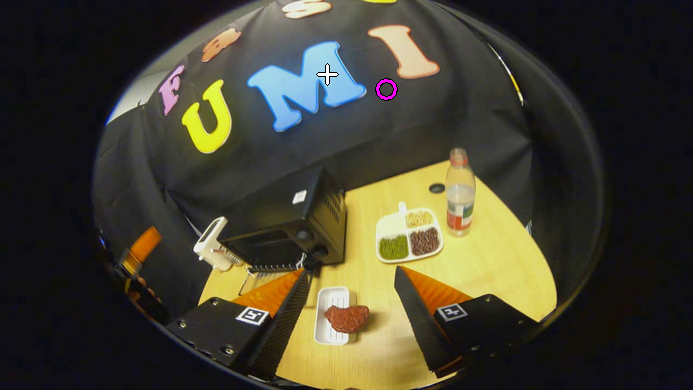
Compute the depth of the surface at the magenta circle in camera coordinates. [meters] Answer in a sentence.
The z-distance from the camera to the surface at the magenta circle is 0.432 metres.
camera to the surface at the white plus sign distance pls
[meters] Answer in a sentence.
The surface at the white plus sign appears at a camera distance of 0.411 metres.
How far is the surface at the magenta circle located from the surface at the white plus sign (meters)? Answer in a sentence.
The segment joining the surface at the magenta circle and the surface at the white plus sign has a length of 0.192 metres.
